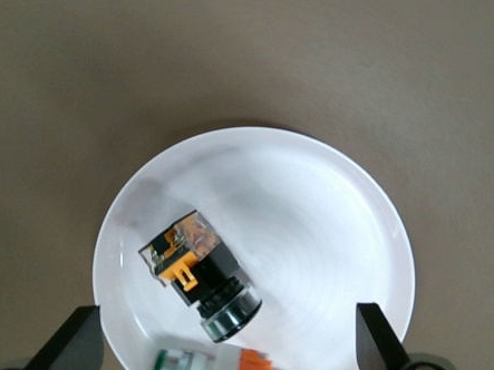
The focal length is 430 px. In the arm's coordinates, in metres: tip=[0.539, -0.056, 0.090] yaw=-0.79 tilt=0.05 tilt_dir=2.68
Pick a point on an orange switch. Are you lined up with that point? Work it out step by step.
Orange switch: pixel (199, 275)
Where the gripper would land: (245, 233)
Offset right in the picture ≈ -0.022 m
Offset up in the picture ≈ -0.012 m
Picture right, in the arm's axes = (cos(yaw), sin(yaw)) = (cos(-0.79), sin(-0.79)) = (0.704, -0.710)
Picture up, in the arm's axes = (-sin(yaw), cos(yaw)) = (0.710, 0.704)
Move = offset right × picture right + offset up × picture up = -0.022 × (0.704, -0.710) + (-0.012) × (0.710, 0.704) = (-0.024, 0.007) m
Goal = tip + move = (0.539, -0.056) + (-0.024, 0.007) = (0.515, -0.049) m
Length of the move = √((-0.024)² + 0.007²) = 0.025 m
Lined up (within 0.02 m)? 0.025 ≥ 0.02, so no
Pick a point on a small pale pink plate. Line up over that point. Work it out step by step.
Small pale pink plate: pixel (321, 220)
Where the gripper would land: (245, 233)
Offset right in the picture ≈ 0.045 m
Offset up in the picture ≈ 0.009 m
Picture right, in the arm's axes = (cos(yaw), sin(yaw)) = (cos(-0.79), sin(-0.79)) = (0.704, -0.710)
Picture up, in the arm's axes = (-sin(yaw), cos(yaw)) = (0.710, 0.704)
Move = offset right × picture right + offset up × picture up = 0.045 × (0.704, -0.710) + 0.009 × (0.710, 0.704) = (0.038, -0.026) m
Goal = tip + move = (0.539, -0.056) + (0.038, -0.026) = (0.577, -0.082) m
Length of the move = √(0.038² + (-0.026)²) = 0.046 m
Lined up to begin with (within 0.02 m)? 0.046 ≥ 0.02, so no
